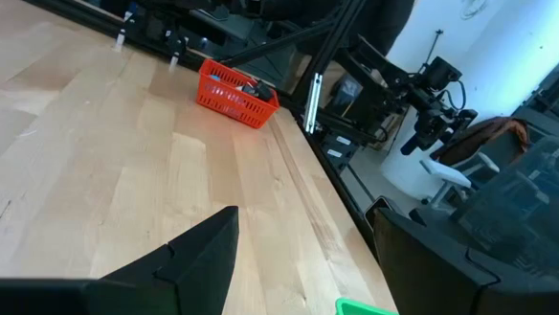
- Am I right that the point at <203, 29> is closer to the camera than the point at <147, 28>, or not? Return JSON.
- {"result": false}
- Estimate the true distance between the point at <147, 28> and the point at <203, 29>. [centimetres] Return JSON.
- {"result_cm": 38.5}
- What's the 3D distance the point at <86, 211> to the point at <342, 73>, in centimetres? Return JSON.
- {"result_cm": 83.2}
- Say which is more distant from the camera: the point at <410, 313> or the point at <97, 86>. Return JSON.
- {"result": "point at <97, 86>"}
